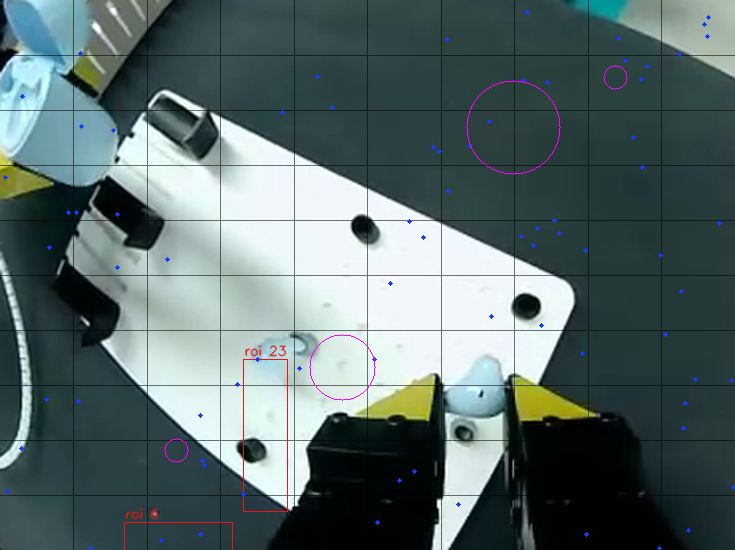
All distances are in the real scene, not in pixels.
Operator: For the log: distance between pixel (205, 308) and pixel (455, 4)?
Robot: 24.1 cm
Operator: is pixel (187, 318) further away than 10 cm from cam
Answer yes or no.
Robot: yes
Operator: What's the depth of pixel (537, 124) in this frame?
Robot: 20.0 cm
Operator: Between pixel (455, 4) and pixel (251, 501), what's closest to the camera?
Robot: pixel (251, 501)
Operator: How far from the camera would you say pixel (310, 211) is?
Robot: 20.8 cm
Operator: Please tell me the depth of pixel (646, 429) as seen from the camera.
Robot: 15.7 cm
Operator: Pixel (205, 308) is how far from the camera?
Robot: 21.1 cm
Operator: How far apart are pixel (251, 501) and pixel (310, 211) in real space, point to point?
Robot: 15.6 cm
